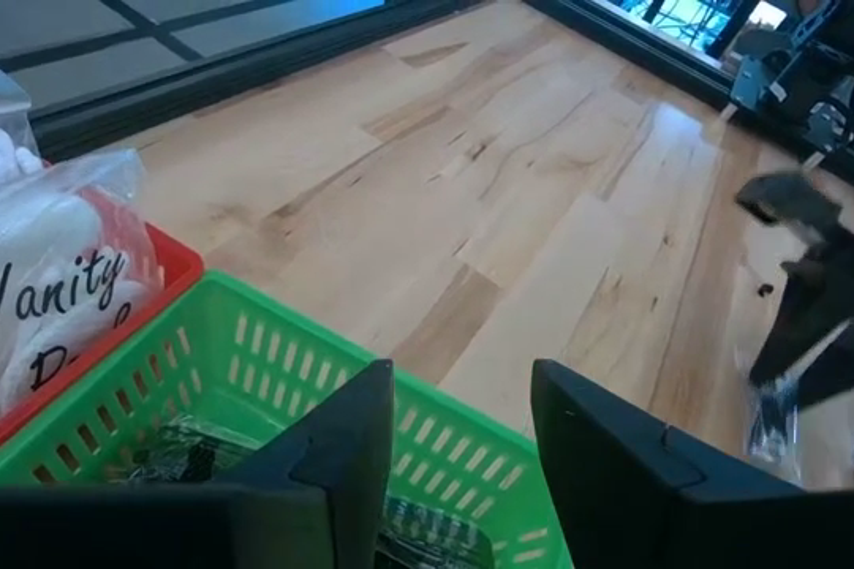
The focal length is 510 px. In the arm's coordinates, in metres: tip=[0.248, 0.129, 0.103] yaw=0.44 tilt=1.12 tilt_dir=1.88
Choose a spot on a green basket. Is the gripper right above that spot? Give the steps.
Green basket: pixel (294, 388)
Where the gripper would land: (368, 547)
Offset right in the picture: about -0.039 m
Offset up in the picture: about 0.045 m
Picture right, in the arm's axes = (cos(yaw), sin(yaw)) = (cos(0.44), sin(0.44)) = (0.905, 0.426)
Picture up, in the arm's axes = (-sin(yaw), cos(yaw)) = (-0.426, 0.905)
Move = offset right * picture right + offset up * picture up = -0.039 * (0.905, 0.426) + 0.045 * (-0.426, 0.905) = (-0.054, 0.024) m
Target = tip + move = (0.248, 0.129) + (-0.054, 0.024) = (0.194, 0.153) m
Length of the move = sqrt((-0.054)^2 + 0.024^2) = 0.059 m
Lined up (within 0.02 m)? 0.059 >= 0.02, so no
